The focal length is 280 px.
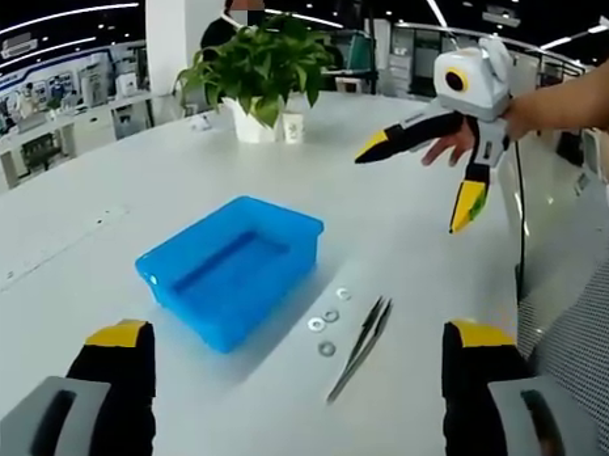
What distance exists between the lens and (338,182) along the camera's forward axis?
0.497 metres

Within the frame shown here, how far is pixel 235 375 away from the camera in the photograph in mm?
199

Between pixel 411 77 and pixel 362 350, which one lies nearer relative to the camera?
pixel 362 350

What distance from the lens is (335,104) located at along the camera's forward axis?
49.41 inches

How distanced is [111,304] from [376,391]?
0.913 feet

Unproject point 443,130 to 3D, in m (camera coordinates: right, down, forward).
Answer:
(0.152, -0.103, 0.260)

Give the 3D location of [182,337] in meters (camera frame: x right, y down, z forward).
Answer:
(-0.112, 0.104, 0.226)

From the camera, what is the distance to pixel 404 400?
0.580 ft

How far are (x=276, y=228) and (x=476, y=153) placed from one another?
24.2 centimetres

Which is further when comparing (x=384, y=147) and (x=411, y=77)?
(x=411, y=77)

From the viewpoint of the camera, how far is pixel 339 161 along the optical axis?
0.585 meters

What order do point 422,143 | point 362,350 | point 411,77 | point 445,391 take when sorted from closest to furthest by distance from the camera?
point 445,391 → point 362,350 → point 422,143 → point 411,77

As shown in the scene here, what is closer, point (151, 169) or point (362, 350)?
point (362, 350)

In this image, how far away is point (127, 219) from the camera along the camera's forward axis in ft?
1.273

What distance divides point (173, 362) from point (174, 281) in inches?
3.88

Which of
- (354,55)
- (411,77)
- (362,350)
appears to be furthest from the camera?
(411,77)

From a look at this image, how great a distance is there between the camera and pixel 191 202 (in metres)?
0.437

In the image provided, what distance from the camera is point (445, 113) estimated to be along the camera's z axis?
0.252 meters

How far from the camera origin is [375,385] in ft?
0.628

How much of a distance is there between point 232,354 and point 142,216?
0.298 meters

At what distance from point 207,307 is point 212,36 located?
4.940 ft

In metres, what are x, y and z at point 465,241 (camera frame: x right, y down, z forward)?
(0.226, 0.024, 0.341)

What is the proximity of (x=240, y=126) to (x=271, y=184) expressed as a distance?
29.9cm
